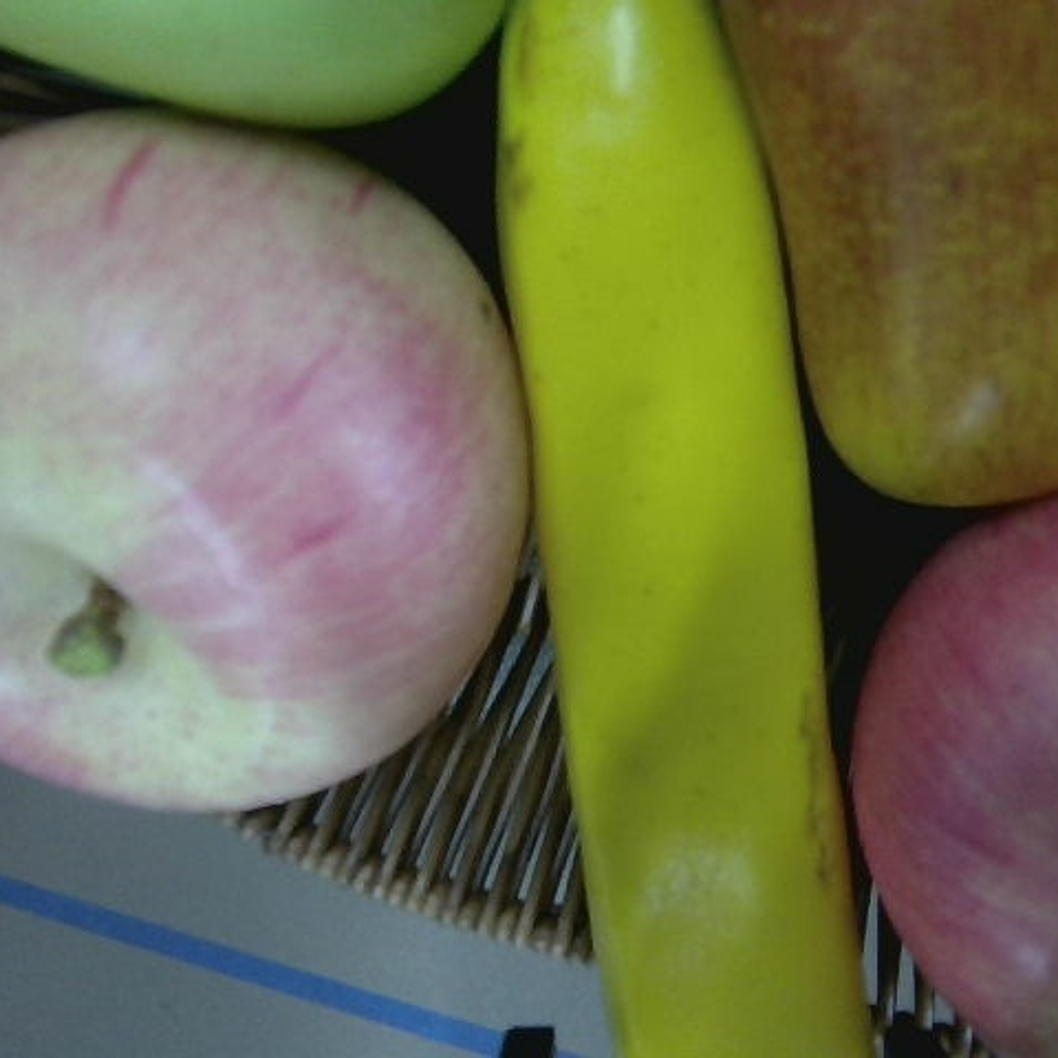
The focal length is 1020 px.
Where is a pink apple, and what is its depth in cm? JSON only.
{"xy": [210, 463], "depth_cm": 9.5}
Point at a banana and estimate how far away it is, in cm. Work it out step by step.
Position in the image: (671, 554)
Edge pixels: (543, 547), (810, 514)
Apparent size = sqrt((810 - 543)^2 + (547 - 514)^2) = 269 px
Real size: about 3.3 cm
Distance from the camera = focal length * real size / apparent size = 1020 * 3.3 / 269 = 12.5 cm
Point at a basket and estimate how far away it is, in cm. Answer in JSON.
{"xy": [455, 860], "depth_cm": 17.0}
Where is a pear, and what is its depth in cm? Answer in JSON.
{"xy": [1023, 219], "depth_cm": 9.2}
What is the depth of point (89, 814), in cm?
22.9
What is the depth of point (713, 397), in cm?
11.5
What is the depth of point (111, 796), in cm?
11.9
